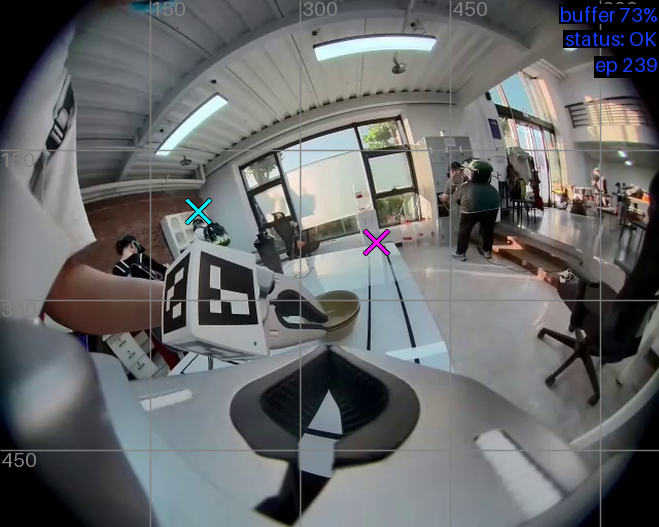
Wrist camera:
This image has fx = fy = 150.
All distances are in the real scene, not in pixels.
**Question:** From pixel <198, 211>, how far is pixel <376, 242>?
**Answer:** Approximately 377 cm.

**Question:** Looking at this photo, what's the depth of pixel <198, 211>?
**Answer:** About 272 cm from the camera.

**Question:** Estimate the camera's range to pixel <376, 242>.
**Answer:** I'd say 267 cm.

